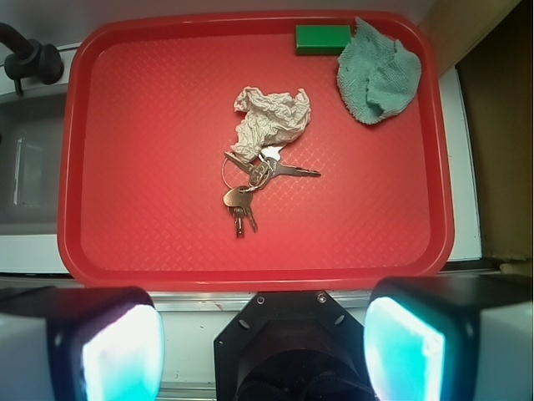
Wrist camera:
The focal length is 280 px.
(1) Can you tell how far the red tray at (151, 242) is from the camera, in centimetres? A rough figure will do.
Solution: 29cm
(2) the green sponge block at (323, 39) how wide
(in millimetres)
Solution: 35mm
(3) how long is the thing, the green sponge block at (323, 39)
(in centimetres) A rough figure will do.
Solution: 6cm
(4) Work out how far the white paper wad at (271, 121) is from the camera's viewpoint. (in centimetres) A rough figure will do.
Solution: 28cm
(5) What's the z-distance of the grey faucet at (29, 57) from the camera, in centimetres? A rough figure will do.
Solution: 29cm
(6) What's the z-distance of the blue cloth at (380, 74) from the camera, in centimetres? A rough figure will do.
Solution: 29cm
